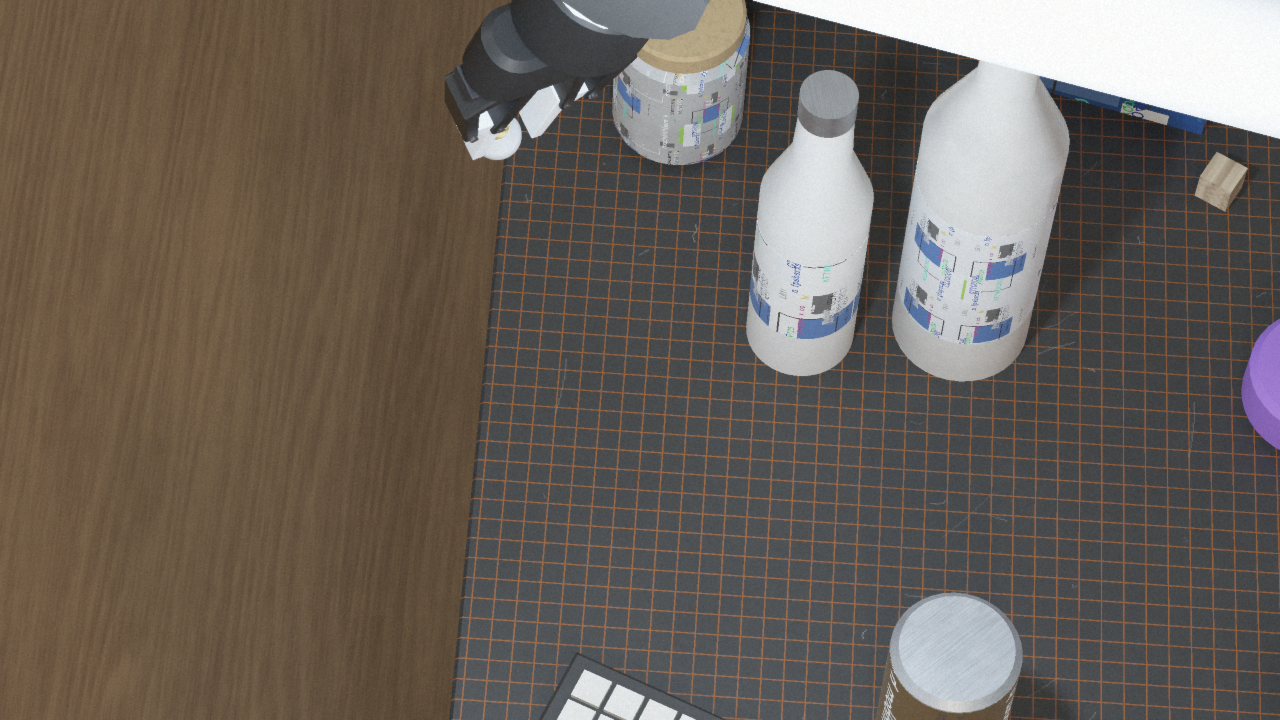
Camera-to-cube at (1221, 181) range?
By my estimate, the cube at (1221, 181) is 2.14 m from the camera.
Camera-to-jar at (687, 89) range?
By my estimate, the jar at (687, 89) is 2.08 m from the camera.
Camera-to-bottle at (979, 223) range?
By my estimate, the bottle at (979, 223) is 1.95 m from the camera.
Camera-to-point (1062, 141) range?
By my estimate, point (1062, 141) is 1.93 m from the camera.
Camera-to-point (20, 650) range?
By my estimate, point (20, 650) is 3.01 m from the camera.
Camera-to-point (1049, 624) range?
By my estimate, point (1049, 624) is 2.01 m from the camera.
